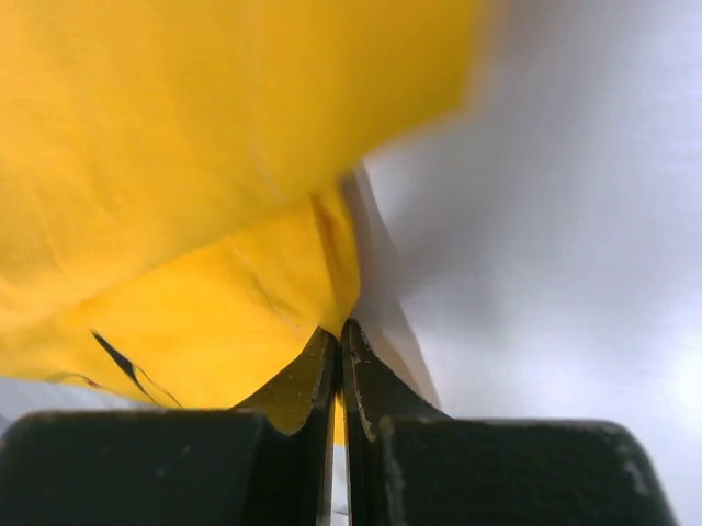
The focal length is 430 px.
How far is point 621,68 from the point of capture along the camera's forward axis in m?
0.073

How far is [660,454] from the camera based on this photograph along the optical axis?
0.130m

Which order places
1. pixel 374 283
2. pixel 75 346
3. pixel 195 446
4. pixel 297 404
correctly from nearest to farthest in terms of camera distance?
pixel 195 446
pixel 297 404
pixel 374 283
pixel 75 346

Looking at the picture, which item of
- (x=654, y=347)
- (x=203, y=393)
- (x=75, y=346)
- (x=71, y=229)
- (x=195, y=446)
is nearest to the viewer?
(x=195, y=446)

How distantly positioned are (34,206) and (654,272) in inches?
8.32

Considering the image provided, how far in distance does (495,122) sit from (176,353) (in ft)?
0.577

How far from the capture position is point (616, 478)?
32 mm

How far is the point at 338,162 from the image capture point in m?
0.109

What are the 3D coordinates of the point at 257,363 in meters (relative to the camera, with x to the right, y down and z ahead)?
(-0.039, 0.041, 0.180)

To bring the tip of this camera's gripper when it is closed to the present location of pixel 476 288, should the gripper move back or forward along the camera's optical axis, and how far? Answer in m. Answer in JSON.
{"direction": "back", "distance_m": 0.031}

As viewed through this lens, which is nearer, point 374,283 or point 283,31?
point 283,31

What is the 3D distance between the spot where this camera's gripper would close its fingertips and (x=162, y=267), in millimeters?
80

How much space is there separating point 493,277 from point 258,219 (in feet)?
0.240

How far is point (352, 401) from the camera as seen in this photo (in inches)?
3.21

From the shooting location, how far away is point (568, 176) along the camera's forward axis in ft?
0.290

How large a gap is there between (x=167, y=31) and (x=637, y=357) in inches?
5.76

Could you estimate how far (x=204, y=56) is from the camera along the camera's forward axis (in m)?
0.107

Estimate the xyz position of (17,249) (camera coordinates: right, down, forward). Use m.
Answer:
(-0.151, -0.008, 0.192)

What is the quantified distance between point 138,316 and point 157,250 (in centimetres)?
5.5

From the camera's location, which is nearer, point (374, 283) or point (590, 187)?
point (590, 187)

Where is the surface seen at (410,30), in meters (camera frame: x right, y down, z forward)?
(0.012, -0.046, 0.083)

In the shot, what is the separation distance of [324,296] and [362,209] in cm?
3.4

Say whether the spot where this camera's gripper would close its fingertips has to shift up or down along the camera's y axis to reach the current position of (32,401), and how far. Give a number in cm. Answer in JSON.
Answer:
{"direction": "down", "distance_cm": 13.4}

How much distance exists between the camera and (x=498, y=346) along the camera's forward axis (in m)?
0.129

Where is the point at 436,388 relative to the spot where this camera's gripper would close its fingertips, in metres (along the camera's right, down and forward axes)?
(0.035, 0.024, 0.006)

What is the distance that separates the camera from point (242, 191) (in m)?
0.130
